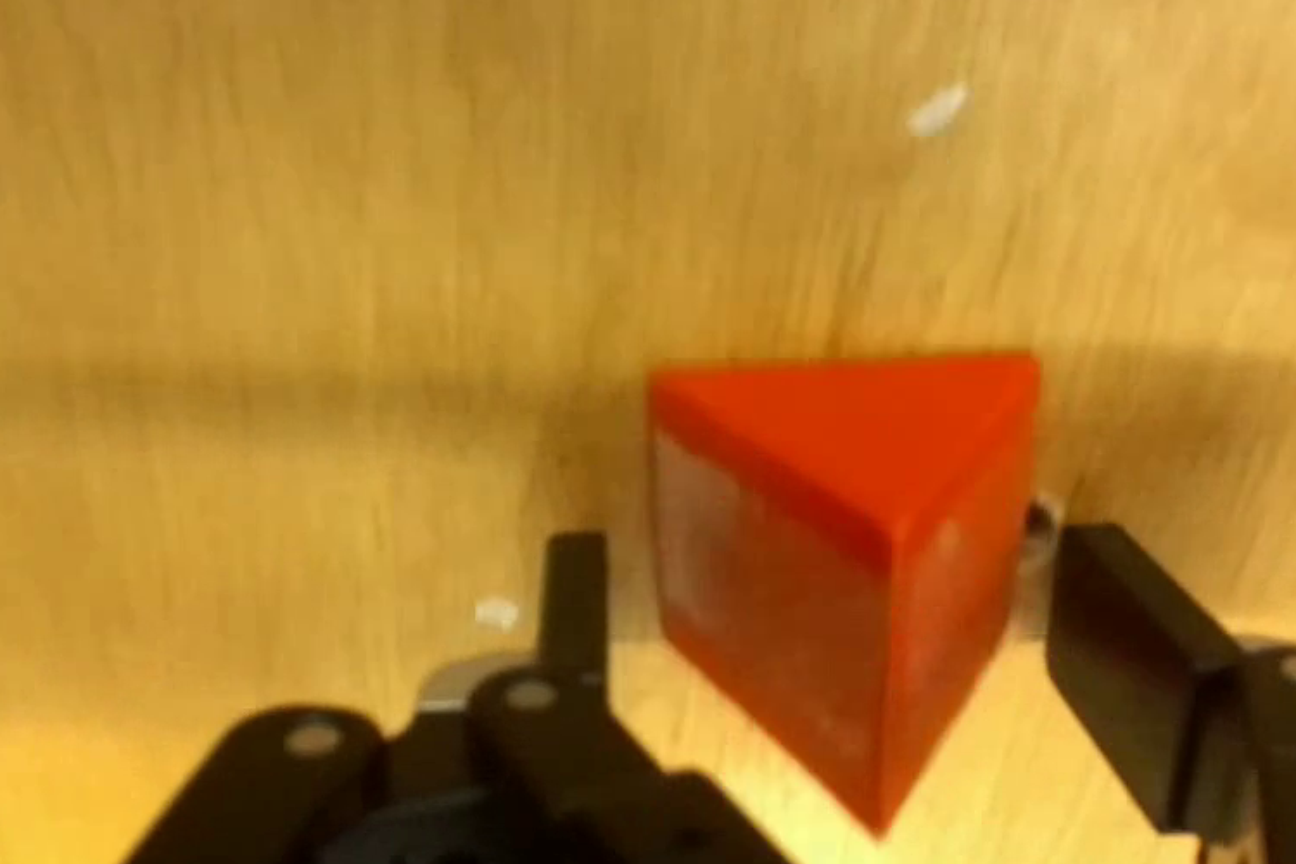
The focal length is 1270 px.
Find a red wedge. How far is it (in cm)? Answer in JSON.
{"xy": [852, 565], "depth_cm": 13.1}
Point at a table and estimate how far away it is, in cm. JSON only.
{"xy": [343, 204], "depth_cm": 13.9}
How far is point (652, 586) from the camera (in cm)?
16.3
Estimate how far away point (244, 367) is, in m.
0.150
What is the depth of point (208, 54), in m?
0.131
